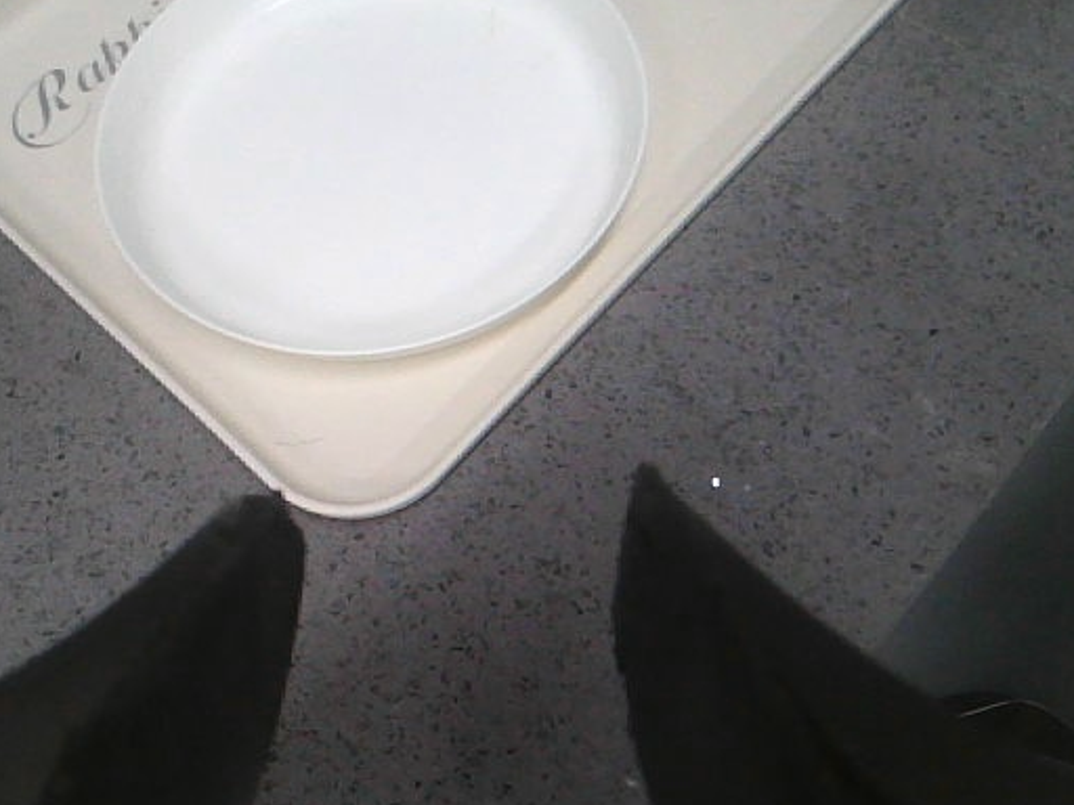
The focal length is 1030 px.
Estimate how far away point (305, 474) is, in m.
0.302
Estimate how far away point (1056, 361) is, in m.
0.299
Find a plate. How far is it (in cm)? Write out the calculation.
Pixel: (376, 133)
Edge pixels: (99, 137), (645, 137)
Size in pixels = 645 - 99 = 546 px
Real size ~ 18.4 cm
Depth = focal length * real size / size in pixels = 1030 * 18.4 / 546 = 34.7 cm
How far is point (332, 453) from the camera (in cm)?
30.5
